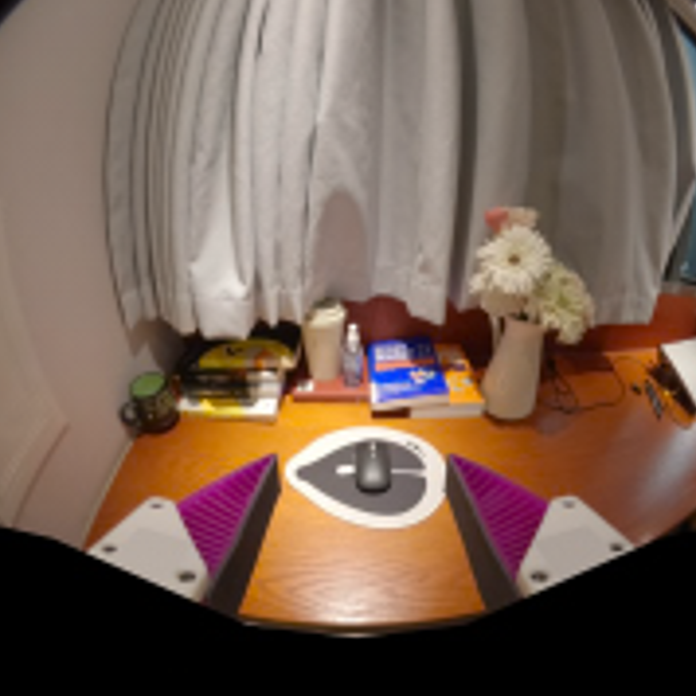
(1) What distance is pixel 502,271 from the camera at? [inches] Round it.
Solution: About 18in
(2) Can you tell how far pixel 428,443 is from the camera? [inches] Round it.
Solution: About 23in
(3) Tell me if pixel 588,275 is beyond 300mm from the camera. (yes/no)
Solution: Yes
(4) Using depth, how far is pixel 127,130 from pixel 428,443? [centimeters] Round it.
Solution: About 80cm
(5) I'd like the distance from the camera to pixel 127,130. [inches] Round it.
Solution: About 16in
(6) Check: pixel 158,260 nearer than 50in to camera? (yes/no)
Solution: Yes
